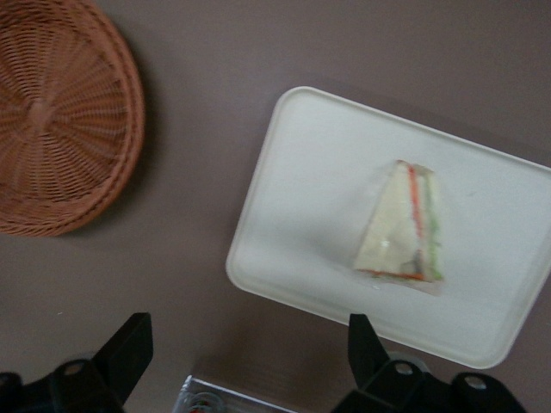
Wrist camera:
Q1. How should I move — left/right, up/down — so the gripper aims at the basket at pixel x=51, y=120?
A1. Move 26.9 cm to the left and 12.1 cm up.

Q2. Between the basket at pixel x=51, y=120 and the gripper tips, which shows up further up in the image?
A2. The basket at pixel x=51, y=120 is further up in the image.

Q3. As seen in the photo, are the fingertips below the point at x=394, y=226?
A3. Yes.

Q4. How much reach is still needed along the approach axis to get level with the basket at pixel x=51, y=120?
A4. About 27.5 cm along the axis.

